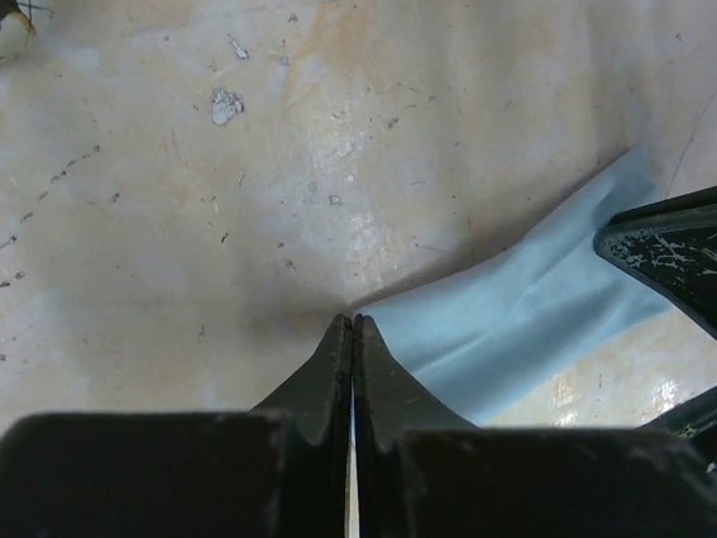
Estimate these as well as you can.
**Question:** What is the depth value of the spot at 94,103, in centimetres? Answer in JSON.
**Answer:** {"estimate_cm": 11.6}

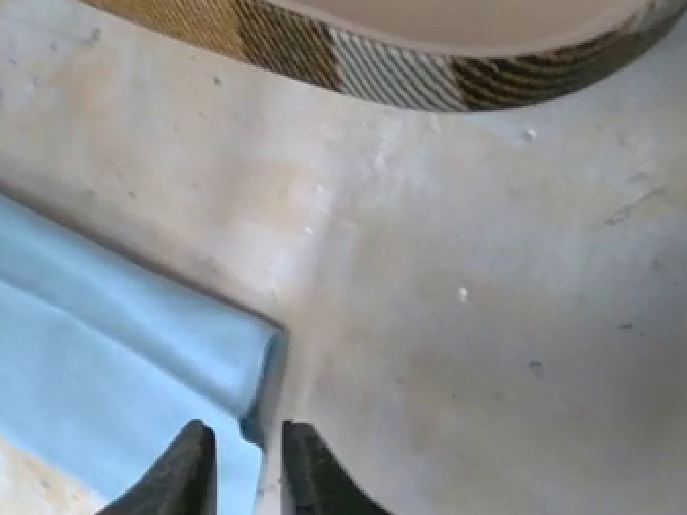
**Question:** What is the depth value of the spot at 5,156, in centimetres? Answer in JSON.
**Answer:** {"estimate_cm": 21.7}

